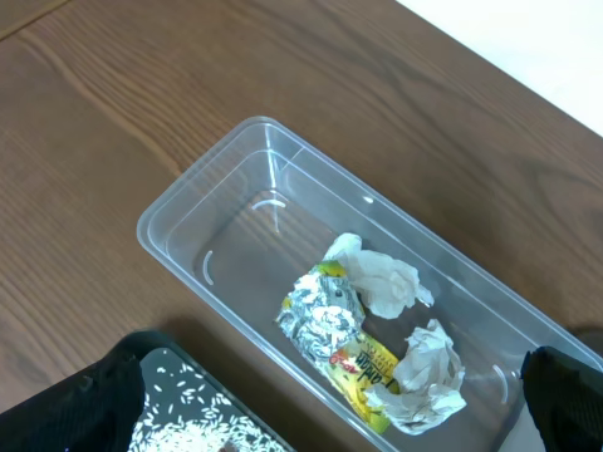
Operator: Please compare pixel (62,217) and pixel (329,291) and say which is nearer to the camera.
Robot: pixel (329,291)
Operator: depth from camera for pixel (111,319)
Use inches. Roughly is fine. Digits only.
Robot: 14
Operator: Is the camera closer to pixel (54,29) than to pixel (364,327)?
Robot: nope
